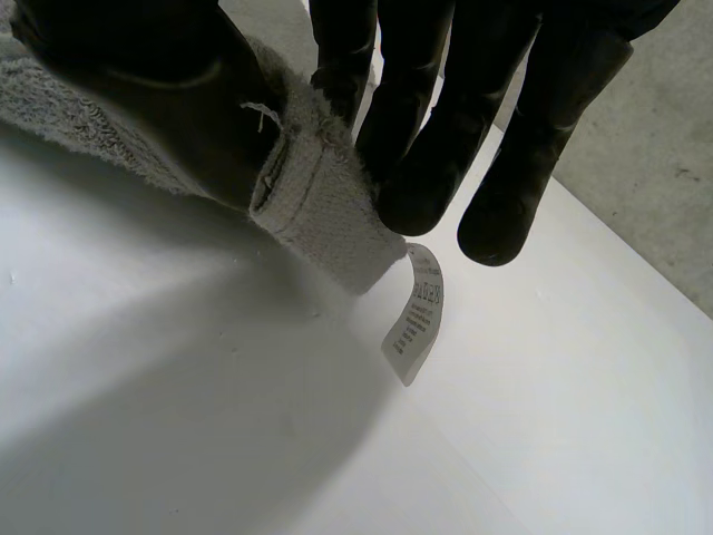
[request] please estimate depth for the spot at pixel (643, 219)
A. 0.884 m
B. 0.585 m
[reply] B
[request] At what distance from the camera does the spot at pixel (696, 212) appear?
A. 0.960 m
B. 0.549 m
C. 1.680 m
D. 0.314 m
[reply] B
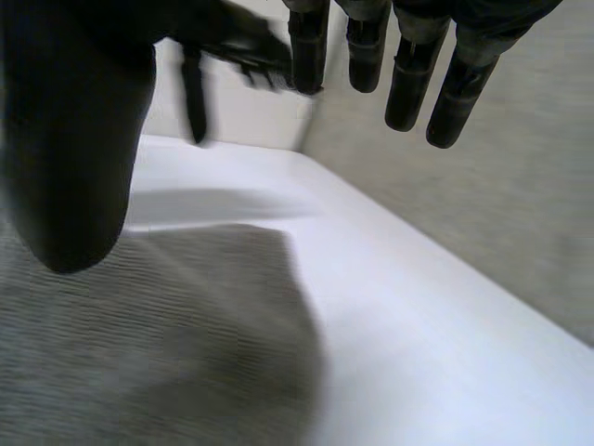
[request] please estimate depth for the spot at pixel (342, 72)
A. 0.280 m
B. 0.483 m
C. 0.832 m
D. 0.163 m
[reply] C
[request] At what distance from the camera does the spot at pixel (167, 145) appear?
A. 1.237 m
B. 0.658 m
[reply] B
